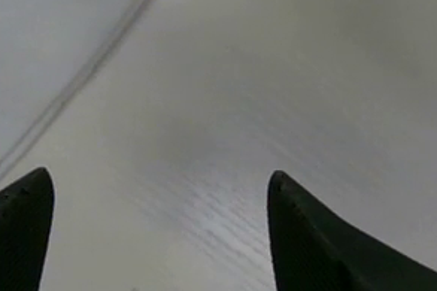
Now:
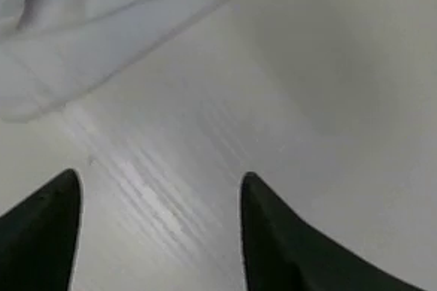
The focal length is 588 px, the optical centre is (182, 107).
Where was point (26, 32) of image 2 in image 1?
hidden
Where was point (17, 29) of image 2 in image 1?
hidden
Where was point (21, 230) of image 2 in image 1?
on the gripper
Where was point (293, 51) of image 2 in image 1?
[304, 160]
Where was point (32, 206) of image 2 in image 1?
on the gripper
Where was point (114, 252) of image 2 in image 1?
out of view
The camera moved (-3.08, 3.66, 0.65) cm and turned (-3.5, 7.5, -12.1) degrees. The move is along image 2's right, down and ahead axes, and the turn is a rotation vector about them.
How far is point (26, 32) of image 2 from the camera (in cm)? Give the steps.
Same point in image 1: hidden, so can't triangulate
Estimated depth ≈ 23.4 cm
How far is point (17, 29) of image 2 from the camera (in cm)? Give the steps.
Same point in image 1: hidden, so can't triangulate
Estimated depth ≈ 23.3 cm
